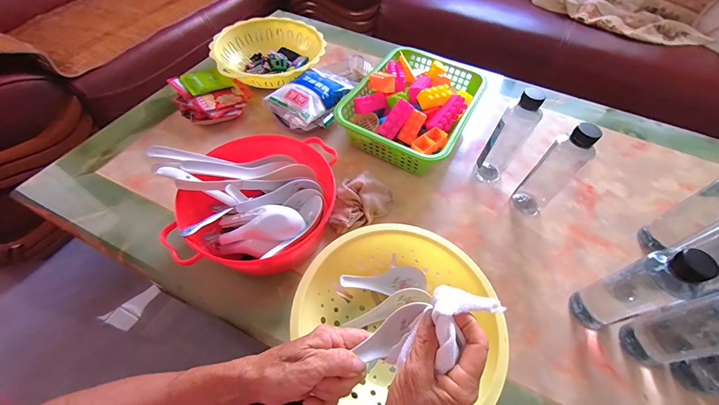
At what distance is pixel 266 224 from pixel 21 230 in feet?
2.945

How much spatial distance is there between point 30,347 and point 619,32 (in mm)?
2061

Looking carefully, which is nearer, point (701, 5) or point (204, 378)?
point (204, 378)

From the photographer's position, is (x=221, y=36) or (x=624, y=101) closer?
(x=221, y=36)

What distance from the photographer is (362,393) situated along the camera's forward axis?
363mm

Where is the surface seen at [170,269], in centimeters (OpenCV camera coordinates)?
(-27.6, 9.7, 44.3)

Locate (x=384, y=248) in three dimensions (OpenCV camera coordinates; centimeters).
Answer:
(3.7, 6.9, 45.2)

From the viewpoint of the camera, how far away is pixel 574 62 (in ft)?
3.509

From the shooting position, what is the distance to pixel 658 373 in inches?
15.66

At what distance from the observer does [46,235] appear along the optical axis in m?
0.892

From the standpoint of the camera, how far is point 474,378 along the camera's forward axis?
9.83 inches

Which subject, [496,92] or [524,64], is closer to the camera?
[496,92]

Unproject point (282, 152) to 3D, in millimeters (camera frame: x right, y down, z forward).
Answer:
(-124, -80, 489)

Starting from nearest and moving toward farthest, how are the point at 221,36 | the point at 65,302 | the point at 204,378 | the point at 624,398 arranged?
the point at 204,378, the point at 624,398, the point at 221,36, the point at 65,302

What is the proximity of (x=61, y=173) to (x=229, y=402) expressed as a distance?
0.533 meters

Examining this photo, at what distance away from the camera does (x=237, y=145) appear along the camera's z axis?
481 millimetres

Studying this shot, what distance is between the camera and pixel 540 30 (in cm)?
109.0

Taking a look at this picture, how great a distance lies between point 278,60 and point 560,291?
72.2 centimetres

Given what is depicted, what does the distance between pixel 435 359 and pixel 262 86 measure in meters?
0.625

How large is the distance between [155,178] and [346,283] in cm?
40.7

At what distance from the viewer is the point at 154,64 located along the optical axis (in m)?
0.973

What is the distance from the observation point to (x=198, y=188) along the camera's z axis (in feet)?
1.385

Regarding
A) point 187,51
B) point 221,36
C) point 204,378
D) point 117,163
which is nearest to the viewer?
point 204,378
